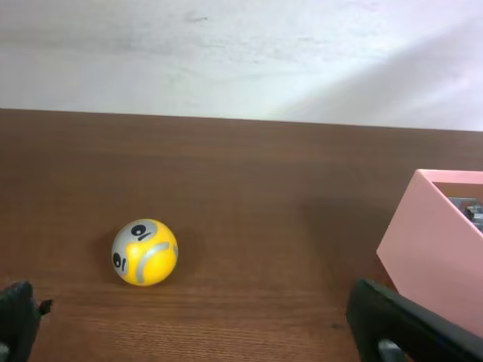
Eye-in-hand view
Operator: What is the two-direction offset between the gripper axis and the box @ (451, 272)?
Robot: 187 mm to the right; 92 mm down
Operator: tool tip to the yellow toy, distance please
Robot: 179 mm
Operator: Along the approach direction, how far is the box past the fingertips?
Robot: 114 mm
